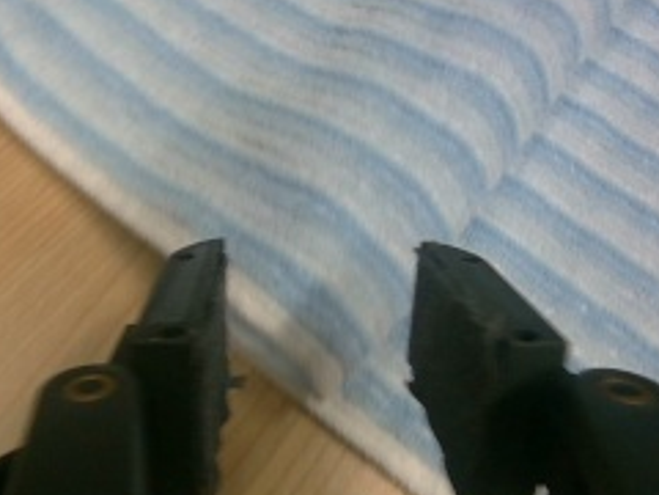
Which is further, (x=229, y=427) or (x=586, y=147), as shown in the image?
(x=586, y=147)

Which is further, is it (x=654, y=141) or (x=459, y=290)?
(x=654, y=141)

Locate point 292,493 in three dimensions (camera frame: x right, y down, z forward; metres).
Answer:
(-0.009, 0.059, 0.140)

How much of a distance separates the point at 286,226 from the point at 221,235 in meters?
0.018

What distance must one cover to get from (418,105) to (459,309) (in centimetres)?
11.5

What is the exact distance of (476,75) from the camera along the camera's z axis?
0.198 m

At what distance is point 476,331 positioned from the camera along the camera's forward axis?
0.267 ft

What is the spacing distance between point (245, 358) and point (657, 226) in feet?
0.420

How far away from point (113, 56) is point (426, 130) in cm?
10.0

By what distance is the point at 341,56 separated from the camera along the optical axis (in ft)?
0.639

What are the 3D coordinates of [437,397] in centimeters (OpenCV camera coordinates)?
(1.6, 2.3, 9.2)

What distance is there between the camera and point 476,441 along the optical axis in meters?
0.080

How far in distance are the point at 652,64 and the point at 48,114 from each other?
0.196 meters

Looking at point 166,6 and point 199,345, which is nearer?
point 199,345

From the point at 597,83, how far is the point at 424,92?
0.195 ft

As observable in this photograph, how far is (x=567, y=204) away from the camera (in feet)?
0.606

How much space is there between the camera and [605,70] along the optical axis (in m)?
0.209

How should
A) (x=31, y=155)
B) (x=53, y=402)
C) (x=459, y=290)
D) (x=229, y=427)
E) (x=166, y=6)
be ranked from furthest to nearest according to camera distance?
(x=166, y=6), (x=31, y=155), (x=229, y=427), (x=459, y=290), (x=53, y=402)

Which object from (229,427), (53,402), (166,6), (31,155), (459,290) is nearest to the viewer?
(53,402)

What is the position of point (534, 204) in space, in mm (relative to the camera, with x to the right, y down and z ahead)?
(59, -12, 183)

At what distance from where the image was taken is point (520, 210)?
0.182 m

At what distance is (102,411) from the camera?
2.50 inches

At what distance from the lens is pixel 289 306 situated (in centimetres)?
15.8
